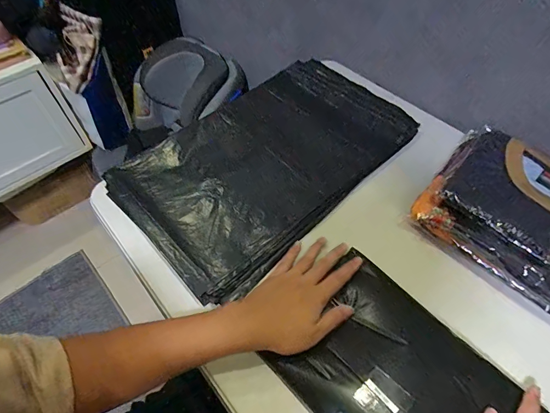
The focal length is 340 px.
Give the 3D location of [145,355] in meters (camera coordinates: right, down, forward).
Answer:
(-0.140, 0.161, 0.373)

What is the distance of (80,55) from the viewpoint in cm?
100.3

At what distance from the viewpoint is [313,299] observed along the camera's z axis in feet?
1.40

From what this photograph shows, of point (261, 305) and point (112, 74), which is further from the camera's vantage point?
point (112, 74)

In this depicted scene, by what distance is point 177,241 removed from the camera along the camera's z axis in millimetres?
500

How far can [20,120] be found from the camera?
1.06 metres

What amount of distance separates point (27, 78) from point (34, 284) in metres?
0.71

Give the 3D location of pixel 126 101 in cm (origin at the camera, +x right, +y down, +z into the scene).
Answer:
(-52.6, -37.0, 121.2)

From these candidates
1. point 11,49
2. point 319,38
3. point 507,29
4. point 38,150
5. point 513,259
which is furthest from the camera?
point 319,38

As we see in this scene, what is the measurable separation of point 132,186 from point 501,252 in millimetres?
550

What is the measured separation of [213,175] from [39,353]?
13.05 inches

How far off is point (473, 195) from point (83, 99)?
1111mm

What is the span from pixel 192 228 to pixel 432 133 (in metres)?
0.46

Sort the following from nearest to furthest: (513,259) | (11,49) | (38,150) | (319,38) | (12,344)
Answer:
1. (12,344)
2. (513,259)
3. (11,49)
4. (38,150)
5. (319,38)

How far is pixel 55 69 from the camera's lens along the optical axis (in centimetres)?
106.9

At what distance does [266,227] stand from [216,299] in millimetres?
124

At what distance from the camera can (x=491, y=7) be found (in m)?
0.55

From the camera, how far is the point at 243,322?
38.7 centimetres

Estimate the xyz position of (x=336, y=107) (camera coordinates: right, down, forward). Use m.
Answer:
(0.118, -0.191, 0.663)

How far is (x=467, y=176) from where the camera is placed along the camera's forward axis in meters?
0.49

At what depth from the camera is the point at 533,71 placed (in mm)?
552

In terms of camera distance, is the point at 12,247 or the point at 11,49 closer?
the point at 11,49

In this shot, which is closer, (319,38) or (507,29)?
(507,29)
